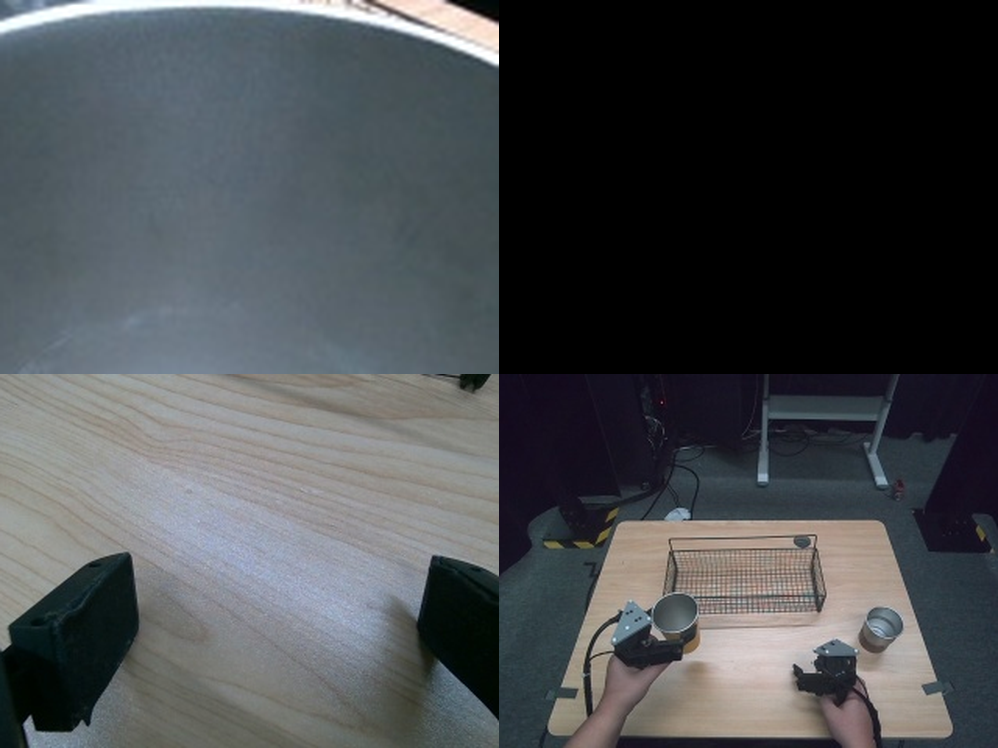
[request] Camera-to-surface at (163, 246) range? In cm, please.
[reply] 11.0 cm
[request] The surface at (163, 246) from the empty cup @ (245, 350), distance? In cm, please.
[reply] 2.5 cm
[request] Checking: how far is the empty cup @ (245, 350) from my camera right now? In cm, please.
[reply] 12.3 cm
[request] Please give distance of the surface at (278, 41) from the surface at (422, 95). In cm, please.
[reply] 1.8 cm
[request] How far from the surface at (116, 307) is the surface at (123, 195)? In cm, please.
[reply] 2.1 cm
